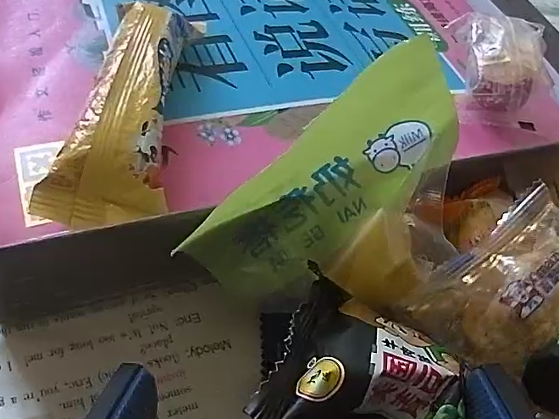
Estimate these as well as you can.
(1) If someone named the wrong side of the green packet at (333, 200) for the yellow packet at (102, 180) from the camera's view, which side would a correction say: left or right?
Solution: left
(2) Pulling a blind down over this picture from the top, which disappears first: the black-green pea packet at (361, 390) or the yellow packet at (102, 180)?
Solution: the yellow packet
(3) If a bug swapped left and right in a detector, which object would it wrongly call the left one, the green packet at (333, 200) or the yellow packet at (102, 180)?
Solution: the green packet
